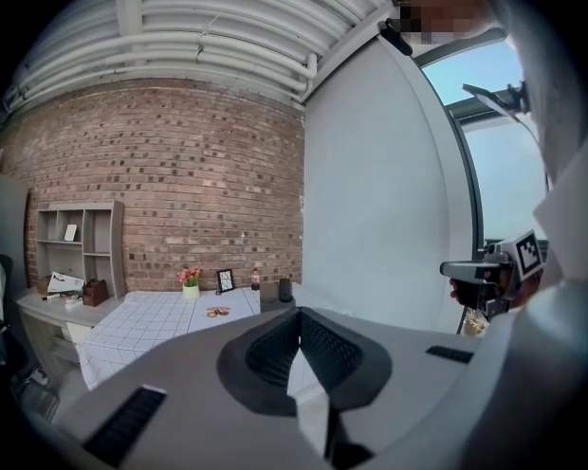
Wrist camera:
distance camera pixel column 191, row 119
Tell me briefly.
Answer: 815mm from the camera.
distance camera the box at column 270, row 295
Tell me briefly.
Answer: 656mm from the camera.
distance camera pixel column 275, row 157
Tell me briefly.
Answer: 1179mm from the camera.
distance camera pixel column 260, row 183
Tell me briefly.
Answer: 1113mm from the camera.
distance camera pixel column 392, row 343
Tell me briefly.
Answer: 50mm from the camera.
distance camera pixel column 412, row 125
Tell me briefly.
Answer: 505mm from the camera.
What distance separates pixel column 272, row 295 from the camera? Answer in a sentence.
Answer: That's 658mm.
